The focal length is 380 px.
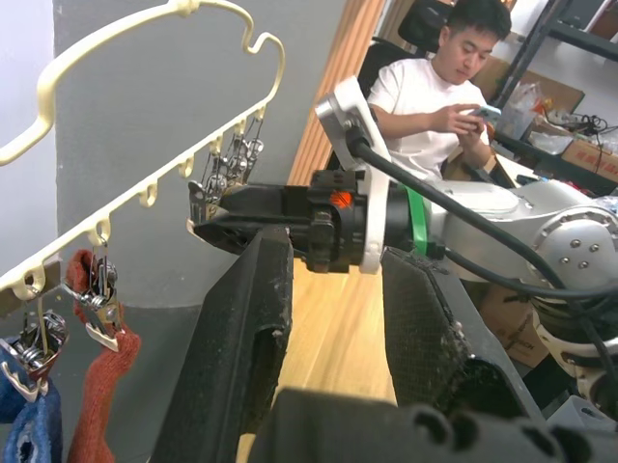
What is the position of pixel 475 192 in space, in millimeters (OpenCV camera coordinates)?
(102, -25, 232)

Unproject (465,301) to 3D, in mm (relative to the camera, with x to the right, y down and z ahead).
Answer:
(30, 13, 72)

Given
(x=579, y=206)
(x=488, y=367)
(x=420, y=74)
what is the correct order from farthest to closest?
1. (x=420, y=74)
2. (x=579, y=206)
3. (x=488, y=367)

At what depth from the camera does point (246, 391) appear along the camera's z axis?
56mm

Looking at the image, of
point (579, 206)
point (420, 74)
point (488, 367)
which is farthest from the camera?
point (420, 74)

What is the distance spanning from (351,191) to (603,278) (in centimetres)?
15.8

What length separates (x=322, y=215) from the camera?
209 mm

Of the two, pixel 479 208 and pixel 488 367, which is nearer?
pixel 488 367

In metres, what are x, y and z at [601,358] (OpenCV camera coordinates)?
(0.190, 0.082, 0.243)

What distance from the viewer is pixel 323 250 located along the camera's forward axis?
0.701ft

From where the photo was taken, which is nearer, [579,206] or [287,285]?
[287,285]

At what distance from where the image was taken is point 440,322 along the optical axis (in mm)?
68

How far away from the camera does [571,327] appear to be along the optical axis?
24.7 cm

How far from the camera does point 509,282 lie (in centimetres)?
21.6

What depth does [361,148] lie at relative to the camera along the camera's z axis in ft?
0.600

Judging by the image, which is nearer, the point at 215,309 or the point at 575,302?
the point at 215,309

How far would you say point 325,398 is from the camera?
4.7cm

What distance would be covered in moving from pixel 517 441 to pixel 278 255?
52mm

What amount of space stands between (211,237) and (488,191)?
17.2 centimetres

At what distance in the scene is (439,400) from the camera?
63 millimetres

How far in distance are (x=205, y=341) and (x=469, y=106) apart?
1.056 meters

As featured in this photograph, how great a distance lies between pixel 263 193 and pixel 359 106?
0.249 ft
